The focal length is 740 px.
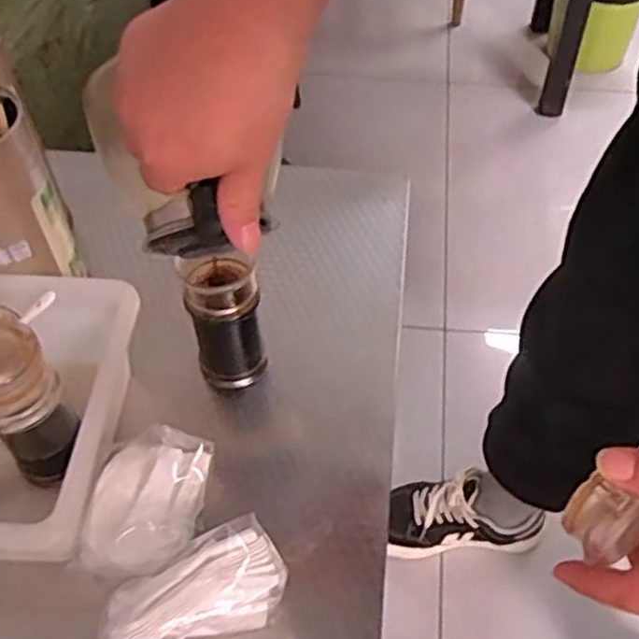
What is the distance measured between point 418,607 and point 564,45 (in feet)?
3.970

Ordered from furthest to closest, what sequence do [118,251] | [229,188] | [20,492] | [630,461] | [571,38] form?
1. [571,38]
2. [118,251]
3. [20,492]
4. [229,188]
5. [630,461]

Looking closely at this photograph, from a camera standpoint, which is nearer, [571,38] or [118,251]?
[118,251]

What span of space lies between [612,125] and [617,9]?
0.243 meters

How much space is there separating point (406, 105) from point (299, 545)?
1466mm

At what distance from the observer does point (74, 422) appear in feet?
1.795

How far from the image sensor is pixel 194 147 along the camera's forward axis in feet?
1.146

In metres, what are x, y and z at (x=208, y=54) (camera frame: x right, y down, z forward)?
(-0.049, -0.117, 0.328)

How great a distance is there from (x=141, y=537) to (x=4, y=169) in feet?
0.927

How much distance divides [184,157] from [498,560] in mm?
859

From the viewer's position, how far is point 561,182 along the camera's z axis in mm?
1570

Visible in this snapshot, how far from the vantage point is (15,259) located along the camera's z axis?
0.591m

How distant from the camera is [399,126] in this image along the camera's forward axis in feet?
5.747

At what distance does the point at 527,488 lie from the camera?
882mm

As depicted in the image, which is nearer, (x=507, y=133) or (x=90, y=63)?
(x=90, y=63)

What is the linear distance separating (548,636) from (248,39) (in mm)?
903

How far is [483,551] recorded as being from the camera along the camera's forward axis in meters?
1.038

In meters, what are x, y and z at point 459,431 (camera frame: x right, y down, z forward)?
(0.238, 0.191, 1.250)

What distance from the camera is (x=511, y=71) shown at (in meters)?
1.962

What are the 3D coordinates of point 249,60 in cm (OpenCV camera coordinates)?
(-3.1, -11.6, 33.1)

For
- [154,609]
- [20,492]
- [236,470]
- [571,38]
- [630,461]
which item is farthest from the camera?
[571,38]

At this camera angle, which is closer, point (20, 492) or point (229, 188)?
point (229, 188)

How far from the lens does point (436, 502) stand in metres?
1.011
